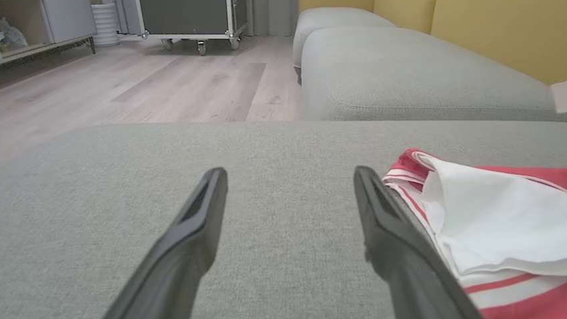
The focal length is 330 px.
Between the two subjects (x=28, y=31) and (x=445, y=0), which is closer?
(x=445, y=0)

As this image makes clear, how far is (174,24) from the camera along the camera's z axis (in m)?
2.480

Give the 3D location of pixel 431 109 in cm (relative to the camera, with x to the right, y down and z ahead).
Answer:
(28.9, -9.8, 62.3)

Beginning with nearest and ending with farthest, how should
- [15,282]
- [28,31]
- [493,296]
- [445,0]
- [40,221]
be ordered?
[493,296], [15,282], [40,221], [445,0], [28,31]

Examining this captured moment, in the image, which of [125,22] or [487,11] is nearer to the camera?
[487,11]

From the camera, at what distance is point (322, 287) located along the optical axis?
0.207 metres

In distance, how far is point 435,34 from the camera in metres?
1.474

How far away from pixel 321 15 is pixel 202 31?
995mm

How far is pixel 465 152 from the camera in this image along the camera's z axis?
34.7 centimetres

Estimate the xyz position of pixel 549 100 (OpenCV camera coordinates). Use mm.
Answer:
(548, -121, 640)

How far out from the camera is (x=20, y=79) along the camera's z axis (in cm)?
200.9

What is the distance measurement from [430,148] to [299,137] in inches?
5.94

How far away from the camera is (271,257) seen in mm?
227

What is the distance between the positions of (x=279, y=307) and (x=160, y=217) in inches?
4.99

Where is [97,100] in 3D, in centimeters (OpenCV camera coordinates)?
(-96.2, -30.8, 166.5)

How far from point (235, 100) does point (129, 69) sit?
1.034 meters

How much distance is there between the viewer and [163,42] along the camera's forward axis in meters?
2.966

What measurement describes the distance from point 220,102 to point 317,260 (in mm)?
1483

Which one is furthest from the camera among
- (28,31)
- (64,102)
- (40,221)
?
(28,31)

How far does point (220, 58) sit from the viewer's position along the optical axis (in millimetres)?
2501

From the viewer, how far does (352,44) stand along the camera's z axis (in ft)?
3.426

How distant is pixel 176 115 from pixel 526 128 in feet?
4.342

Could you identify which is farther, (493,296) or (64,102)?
(64,102)
